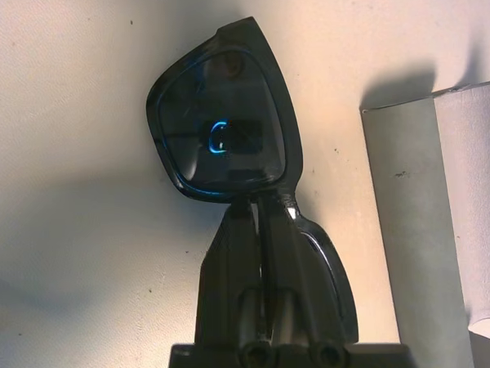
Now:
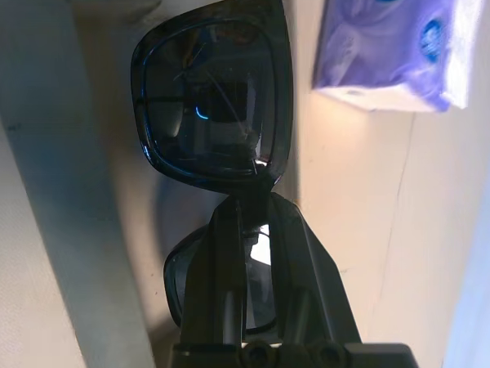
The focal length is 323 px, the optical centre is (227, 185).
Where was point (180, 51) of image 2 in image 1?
moved
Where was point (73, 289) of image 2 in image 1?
[396, 291]
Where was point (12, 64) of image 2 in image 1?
[372, 136]
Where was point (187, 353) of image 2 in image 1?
on the gripper
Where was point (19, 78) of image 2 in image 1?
[374, 145]
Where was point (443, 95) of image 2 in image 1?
out of view
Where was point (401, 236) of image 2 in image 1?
out of view
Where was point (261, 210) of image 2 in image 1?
moved
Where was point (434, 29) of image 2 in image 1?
out of view
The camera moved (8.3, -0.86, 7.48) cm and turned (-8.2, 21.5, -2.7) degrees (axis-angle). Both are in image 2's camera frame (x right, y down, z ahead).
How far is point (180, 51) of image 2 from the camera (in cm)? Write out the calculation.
Same point in image 1: it moved, so can't triangulate
Depth by eye ≈ 10.9 cm
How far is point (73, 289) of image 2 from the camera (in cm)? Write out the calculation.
Same point in image 1: (396, 291)
Lens distortion: small
Without the rotation = (396, 291) rotated by (8.2, -21.5, 2.7) degrees = (255, 237)
Disparity in x = 255 − 73 = 182 px
Pixels from centre = 255 − 227 = 28 px
Depth = (focal length × move right − pixels from centre × move ahead) ÷ disparity = (323 × 8.3 − 28 × 7.48) ÷ 182 = (2680.9 − 209.44) ÷ 182 = 2471.46 ÷ 182 = 13.6 cm
